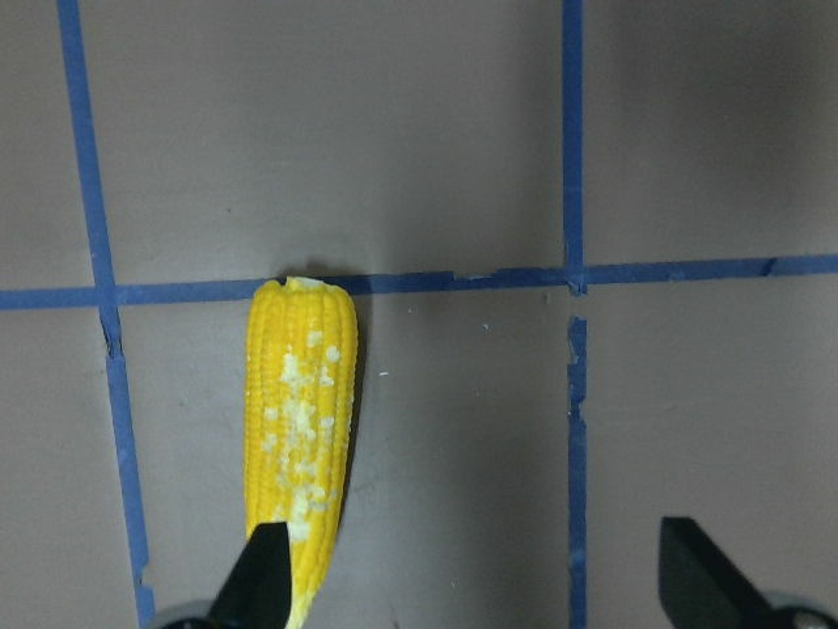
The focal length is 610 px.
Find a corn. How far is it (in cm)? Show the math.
Pixel: (304, 446)
Opposite edges: (243, 451), (348, 454)
Size in pixels = sqrt((348 - 243)^2 + (454 - 451)^2) = 105 px
Actual size: about 4.8 cm
Depth = focal length * actual size / size in pixels = 610 * 4.8 / 105 = 27.9 cm
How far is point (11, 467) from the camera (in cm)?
31.7
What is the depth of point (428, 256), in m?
0.305
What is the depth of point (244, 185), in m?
0.296
